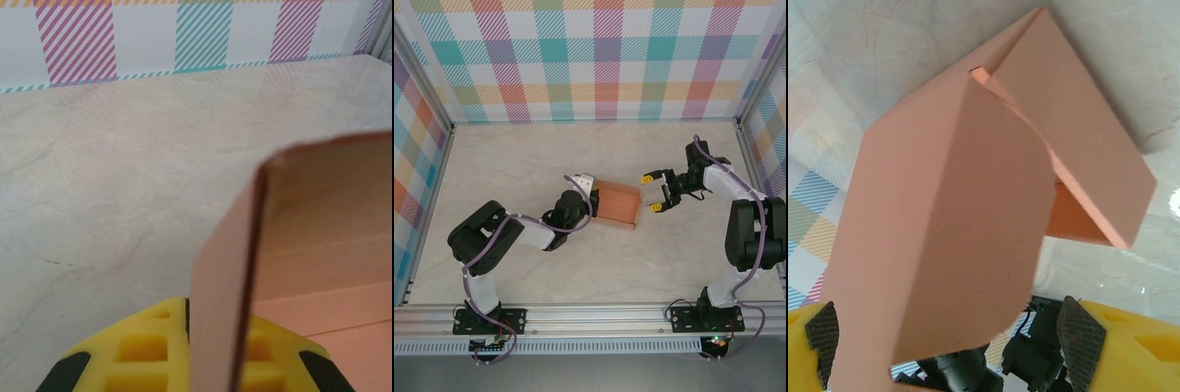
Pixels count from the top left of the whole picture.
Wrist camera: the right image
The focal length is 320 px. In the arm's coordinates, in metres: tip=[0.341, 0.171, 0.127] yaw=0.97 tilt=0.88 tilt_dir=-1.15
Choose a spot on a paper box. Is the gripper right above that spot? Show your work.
Paper box: at (956, 221)
Where the gripper would land: (1065, 115)
Offset right in the image ≈ -0.014 m
Offset up in the image ≈ -0.007 m
Image right, in the arm's axes = (cos(yaw), sin(yaw)) = (cos(0.97), sin(0.97)) = (0.565, 0.825)
Image up, in the arm's axes = (-sin(yaw), cos(yaw)) = (-0.825, 0.565)
Move = offset right * image right + offset up * image up = -0.014 * (0.565, 0.825) + (-0.007) * (-0.825, 0.565) = (-0.002, -0.016) m
Target = tip + move = (0.341, 0.171) + (-0.002, -0.016) = (0.339, 0.155) m
Length of the move = sqrt((-0.002)^2 + (-0.016)^2) = 0.016 m
Lined up (within 0.02 m)? 0.016 < 0.02, so yes
